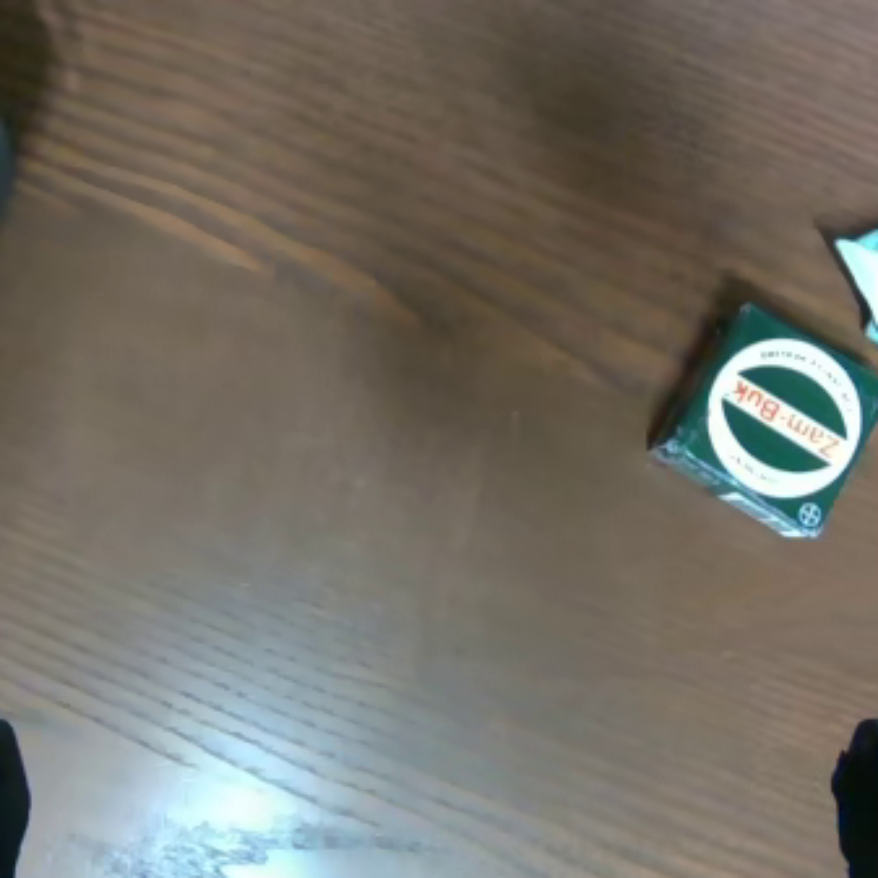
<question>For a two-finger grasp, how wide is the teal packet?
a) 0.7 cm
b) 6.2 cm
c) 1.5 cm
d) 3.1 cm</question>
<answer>b</answer>
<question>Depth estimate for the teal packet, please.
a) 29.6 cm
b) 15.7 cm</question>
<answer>a</answer>
